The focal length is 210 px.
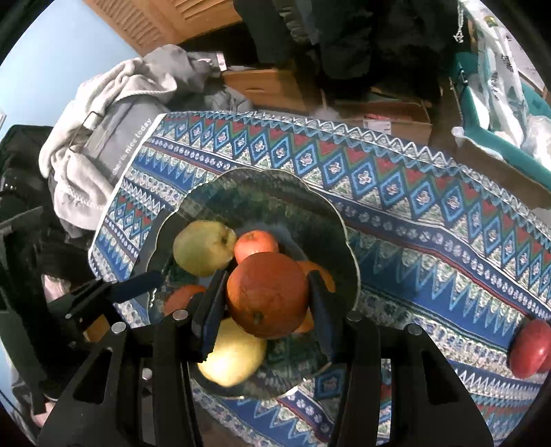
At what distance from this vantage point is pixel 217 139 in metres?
0.312

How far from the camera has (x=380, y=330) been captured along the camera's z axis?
69 mm

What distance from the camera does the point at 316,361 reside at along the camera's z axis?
0.175 metres

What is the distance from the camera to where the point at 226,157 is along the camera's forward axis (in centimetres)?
30.4

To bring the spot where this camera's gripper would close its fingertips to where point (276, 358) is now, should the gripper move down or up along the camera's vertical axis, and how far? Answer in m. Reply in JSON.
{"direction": "down", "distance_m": 0.110}

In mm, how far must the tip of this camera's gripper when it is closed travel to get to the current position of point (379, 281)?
116

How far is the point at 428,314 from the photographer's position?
5.22 inches

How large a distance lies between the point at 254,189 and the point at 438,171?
0.227 metres

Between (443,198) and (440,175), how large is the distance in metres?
0.031

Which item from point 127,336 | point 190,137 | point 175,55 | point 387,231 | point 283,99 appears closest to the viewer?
point 127,336

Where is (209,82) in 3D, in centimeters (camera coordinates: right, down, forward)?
(-21.7, -53.5, 66.3)

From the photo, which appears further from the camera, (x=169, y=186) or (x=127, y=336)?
(x=169, y=186)

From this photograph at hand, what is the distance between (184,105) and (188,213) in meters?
0.556

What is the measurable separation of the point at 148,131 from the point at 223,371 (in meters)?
0.498

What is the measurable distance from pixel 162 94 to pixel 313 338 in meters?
0.583

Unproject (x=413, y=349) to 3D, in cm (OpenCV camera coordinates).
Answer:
(5.4, 4.7, 5.3)

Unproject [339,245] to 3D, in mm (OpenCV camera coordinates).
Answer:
(61, 19, 170)

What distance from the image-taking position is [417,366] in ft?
0.148

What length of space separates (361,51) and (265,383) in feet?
1.750

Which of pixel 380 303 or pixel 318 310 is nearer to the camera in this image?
pixel 318 310

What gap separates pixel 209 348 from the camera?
0.238 ft

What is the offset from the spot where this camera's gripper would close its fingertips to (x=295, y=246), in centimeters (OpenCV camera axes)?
(3.1, -1.1, 10.0)

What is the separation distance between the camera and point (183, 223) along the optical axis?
0.265m

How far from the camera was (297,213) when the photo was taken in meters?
0.241

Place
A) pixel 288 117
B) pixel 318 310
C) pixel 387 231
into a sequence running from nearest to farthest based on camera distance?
pixel 318 310
pixel 387 231
pixel 288 117

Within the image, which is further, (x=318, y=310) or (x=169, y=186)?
(x=169, y=186)

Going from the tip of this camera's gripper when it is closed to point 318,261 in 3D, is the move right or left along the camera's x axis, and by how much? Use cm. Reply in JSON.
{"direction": "right", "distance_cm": 5.2}
